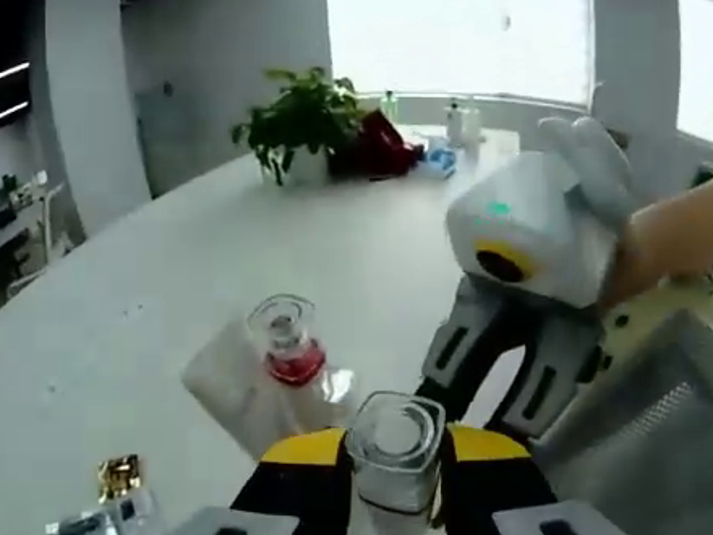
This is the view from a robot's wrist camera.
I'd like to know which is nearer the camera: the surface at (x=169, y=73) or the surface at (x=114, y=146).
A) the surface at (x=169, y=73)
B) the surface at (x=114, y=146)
B
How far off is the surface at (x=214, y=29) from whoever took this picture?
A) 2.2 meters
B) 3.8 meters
A
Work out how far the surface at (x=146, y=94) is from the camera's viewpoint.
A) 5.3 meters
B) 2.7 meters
B
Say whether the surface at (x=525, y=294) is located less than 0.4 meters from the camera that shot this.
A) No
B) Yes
B
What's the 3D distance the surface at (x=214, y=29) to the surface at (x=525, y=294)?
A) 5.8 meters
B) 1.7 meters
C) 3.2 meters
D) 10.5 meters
C
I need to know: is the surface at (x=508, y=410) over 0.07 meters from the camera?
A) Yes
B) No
A
